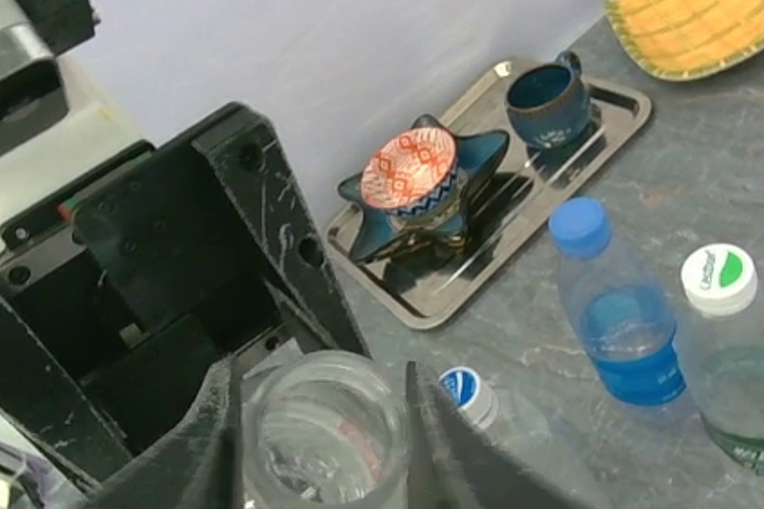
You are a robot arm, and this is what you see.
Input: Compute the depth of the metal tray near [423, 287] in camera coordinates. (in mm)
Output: 750mm or so.
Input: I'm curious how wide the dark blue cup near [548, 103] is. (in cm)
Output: Something like 8.1cm.
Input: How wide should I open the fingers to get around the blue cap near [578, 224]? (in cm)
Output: Maybe 3.1cm.
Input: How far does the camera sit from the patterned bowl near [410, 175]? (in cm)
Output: Its depth is about 78.5cm.
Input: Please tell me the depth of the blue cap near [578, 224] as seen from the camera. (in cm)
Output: 40.6cm, roughly.
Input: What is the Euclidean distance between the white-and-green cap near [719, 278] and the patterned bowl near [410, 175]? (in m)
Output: 0.478m
